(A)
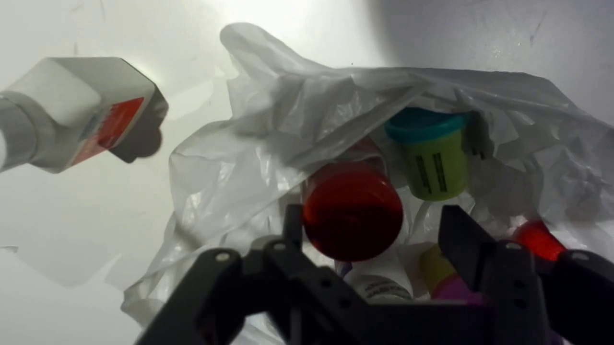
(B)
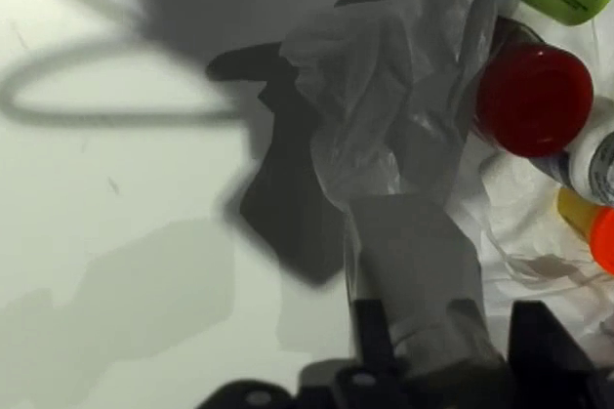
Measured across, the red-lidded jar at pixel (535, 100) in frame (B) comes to 4.5 cm.
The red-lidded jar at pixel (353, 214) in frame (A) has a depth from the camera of 14.6 cm.
